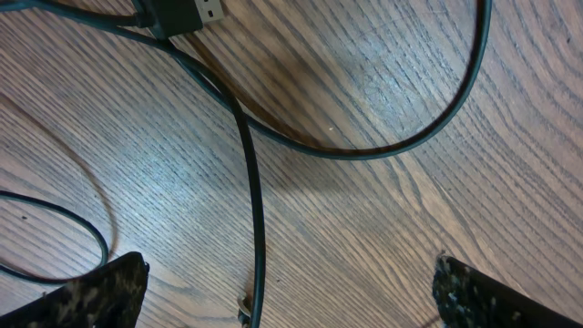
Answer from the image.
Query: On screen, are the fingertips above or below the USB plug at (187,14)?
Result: Below
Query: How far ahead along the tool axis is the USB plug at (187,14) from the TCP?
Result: Approximately 2.4 in
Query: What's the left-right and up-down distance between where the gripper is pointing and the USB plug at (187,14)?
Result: 1.6 in to the left, then 2.9 in up
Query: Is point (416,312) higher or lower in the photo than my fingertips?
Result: Lower
